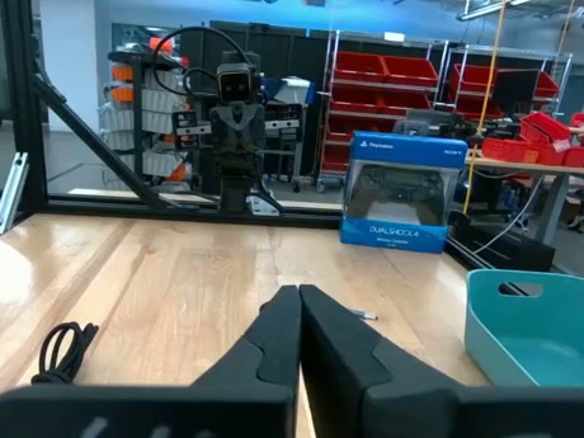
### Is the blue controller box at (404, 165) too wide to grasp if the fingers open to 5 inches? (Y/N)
Y

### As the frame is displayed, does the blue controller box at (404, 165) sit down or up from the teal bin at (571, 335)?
up

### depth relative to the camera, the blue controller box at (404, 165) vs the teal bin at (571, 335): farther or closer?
farther

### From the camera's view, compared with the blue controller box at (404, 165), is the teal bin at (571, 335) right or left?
right

